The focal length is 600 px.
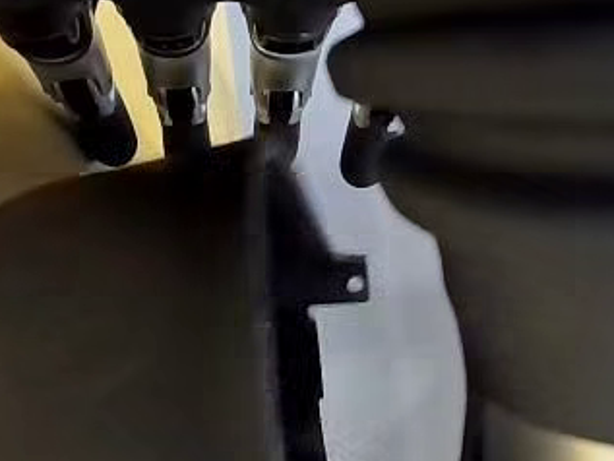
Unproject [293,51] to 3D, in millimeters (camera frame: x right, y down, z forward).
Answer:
(-3, -37, 132)

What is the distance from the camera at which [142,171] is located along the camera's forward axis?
12.2cm

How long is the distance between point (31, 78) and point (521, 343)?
126 mm

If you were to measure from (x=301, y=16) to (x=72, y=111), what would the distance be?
2.39 inches

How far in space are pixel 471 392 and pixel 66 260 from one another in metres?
0.071

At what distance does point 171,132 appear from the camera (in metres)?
0.160

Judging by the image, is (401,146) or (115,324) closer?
(401,146)

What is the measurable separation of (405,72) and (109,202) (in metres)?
0.071

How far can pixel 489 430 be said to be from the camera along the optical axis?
0.250 feet

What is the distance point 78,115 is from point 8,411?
79 mm

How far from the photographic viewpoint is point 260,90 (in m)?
0.150

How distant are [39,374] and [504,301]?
0.224 ft

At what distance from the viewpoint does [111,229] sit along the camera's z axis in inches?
4.30

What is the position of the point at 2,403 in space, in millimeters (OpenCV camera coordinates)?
(-47, 27, 86)

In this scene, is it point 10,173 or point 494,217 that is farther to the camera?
point 10,173

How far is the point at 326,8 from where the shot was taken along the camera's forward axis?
0.108 m

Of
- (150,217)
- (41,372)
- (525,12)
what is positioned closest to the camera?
(525,12)

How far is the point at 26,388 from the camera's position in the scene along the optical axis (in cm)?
8.8

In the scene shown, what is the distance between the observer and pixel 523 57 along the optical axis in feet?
0.179

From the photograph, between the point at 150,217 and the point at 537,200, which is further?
the point at 150,217

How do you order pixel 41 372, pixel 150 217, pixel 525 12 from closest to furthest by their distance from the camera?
pixel 525 12
pixel 41 372
pixel 150 217

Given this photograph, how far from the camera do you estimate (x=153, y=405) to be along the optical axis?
0.085 meters

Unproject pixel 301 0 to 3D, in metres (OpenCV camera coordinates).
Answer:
(-0.001, -0.034, 0.096)
